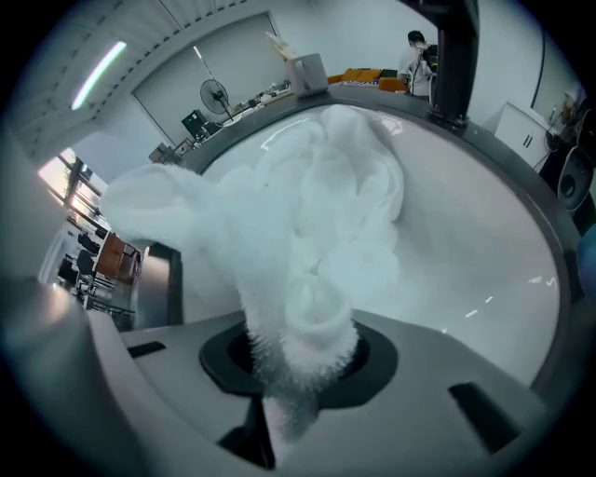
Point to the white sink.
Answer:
(483, 252)

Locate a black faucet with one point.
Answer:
(451, 55)

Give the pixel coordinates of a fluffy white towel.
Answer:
(307, 269)

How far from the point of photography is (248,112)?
273.6cm
